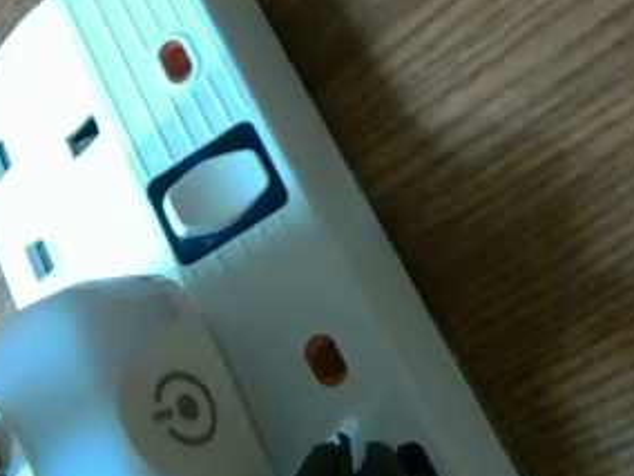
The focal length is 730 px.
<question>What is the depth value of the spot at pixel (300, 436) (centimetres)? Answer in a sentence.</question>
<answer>It's roughly 10.4cm from the lens.</answer>
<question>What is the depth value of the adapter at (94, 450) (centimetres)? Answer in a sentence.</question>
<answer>It's roughly 8.0cm from the lens.</answer>
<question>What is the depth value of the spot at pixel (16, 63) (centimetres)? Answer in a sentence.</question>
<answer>It's roughly 13.3cm from the lens.</answer>
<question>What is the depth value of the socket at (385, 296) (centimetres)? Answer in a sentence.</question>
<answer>It's roughly 10.8cm from the lens.</answer>
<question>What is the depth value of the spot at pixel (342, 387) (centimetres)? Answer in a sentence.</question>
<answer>It's roughly 10.3cm from the lens.</answer>
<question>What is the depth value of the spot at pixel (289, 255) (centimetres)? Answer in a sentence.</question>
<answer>It's roughly 10.8cm from the lens.</answer>
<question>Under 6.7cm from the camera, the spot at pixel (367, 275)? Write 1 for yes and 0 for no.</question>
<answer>0</answer>
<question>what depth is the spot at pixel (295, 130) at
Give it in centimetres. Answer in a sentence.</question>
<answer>The camera is 11.6cm from the spot at pixel (295, 130).</answer>
